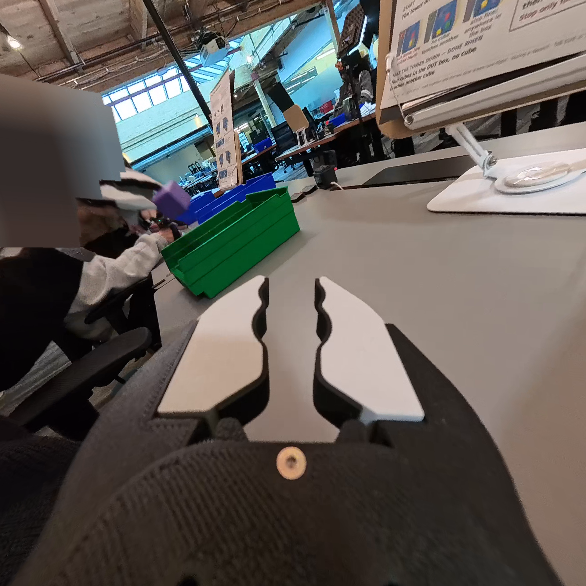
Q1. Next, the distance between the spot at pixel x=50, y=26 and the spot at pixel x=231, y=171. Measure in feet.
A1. About 16.9 ft, straight-line.

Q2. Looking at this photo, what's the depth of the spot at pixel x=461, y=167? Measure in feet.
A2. About 1.6 ft from the camera.

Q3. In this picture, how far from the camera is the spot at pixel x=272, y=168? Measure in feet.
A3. Around 14.8 ft.

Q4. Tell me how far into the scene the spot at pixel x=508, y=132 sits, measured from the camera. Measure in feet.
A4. Depth: 5.2 ft.

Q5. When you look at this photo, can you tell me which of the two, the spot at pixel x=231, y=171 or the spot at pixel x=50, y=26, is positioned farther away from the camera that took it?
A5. The spot at pixel x=50, y=26 is more distant.

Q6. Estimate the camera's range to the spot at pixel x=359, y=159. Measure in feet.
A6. I'd say 8.2 ft.

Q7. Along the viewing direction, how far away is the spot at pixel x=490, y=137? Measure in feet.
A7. 7.0 ft.

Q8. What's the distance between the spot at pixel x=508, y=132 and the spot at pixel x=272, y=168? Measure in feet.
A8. Looks like 12.0 ft.

